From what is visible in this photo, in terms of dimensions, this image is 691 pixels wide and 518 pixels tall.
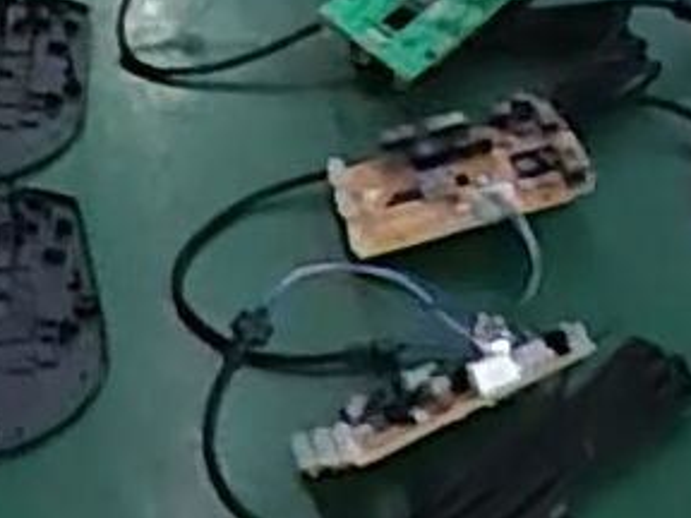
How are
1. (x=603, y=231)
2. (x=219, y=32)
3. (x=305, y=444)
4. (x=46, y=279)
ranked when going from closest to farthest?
(x=305, y=444), (x=46, y=279), (x=603, y=231), (x=219, y=32)

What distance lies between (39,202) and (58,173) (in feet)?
0.058

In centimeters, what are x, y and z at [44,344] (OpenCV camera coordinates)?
(-8.9, 2.5, 47.8)

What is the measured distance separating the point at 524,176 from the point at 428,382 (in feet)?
0.312

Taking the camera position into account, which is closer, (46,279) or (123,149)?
(46,279)

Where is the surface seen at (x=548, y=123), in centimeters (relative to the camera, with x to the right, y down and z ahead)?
(6.6, -4.4, 52.7)

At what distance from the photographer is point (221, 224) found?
522 millimetres

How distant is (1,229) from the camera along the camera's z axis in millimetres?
519

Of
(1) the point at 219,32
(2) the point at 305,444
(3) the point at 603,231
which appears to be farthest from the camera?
(1) the point at 219,32

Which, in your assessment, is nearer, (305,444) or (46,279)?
(305,444)

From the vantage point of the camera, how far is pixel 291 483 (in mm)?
443

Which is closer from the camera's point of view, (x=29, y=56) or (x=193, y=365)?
(x=193, y=365)

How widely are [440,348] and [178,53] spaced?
19.0cm

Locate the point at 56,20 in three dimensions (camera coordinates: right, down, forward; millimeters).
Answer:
(-110, -91, 610)

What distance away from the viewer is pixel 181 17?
612mm

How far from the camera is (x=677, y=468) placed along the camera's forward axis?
442mm

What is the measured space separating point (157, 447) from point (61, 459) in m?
0.026

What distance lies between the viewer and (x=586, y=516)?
427mm

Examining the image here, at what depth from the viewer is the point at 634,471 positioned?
1.442 ft

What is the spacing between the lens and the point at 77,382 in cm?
46.6

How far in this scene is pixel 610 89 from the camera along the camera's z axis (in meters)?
0.573

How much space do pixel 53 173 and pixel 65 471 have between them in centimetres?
13.4

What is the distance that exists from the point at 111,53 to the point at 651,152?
0.661ft
